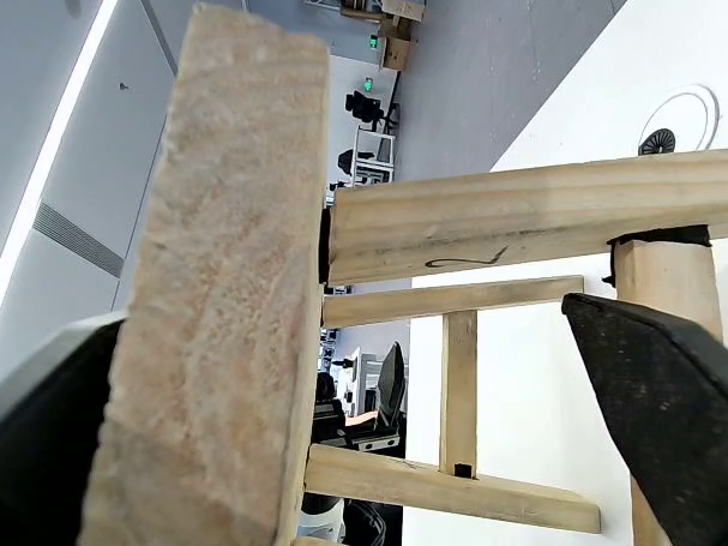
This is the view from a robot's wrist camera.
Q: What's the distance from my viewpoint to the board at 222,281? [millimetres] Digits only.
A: 64
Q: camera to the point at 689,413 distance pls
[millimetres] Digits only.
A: 58
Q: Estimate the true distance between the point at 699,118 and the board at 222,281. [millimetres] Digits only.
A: 280
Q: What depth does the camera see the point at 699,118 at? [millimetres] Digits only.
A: 208
